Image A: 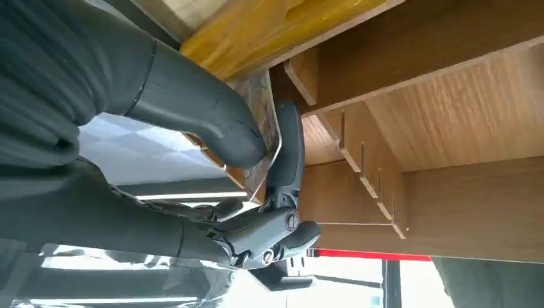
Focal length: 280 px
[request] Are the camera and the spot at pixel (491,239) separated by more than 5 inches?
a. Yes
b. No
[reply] a
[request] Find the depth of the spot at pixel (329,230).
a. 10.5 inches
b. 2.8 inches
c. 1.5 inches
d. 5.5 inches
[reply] a
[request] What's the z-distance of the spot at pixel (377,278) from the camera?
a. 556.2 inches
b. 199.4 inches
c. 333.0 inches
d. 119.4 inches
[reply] d
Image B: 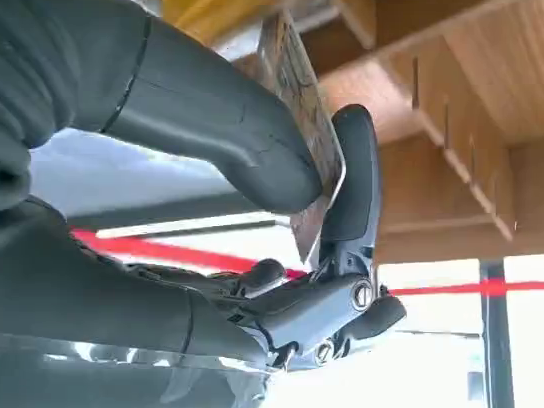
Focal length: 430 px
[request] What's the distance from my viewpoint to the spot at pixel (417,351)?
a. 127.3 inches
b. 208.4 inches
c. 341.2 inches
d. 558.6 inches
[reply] a
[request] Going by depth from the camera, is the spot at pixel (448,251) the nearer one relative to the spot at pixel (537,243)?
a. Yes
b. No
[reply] b
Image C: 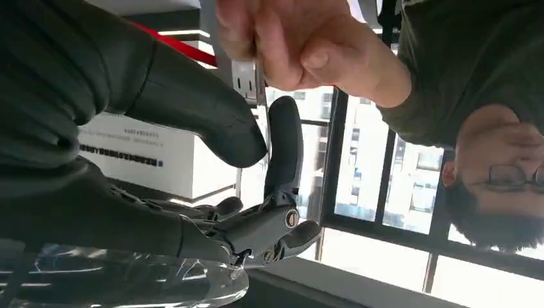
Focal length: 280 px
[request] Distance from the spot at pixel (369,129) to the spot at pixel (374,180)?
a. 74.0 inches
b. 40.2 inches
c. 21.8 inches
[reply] c
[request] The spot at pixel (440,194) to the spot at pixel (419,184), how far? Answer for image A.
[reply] 0.6 inches
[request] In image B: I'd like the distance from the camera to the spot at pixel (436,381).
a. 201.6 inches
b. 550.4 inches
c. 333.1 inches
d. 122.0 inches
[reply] d
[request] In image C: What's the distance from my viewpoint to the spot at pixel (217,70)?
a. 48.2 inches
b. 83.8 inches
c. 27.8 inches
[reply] a
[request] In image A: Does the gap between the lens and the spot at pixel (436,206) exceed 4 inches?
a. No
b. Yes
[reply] b
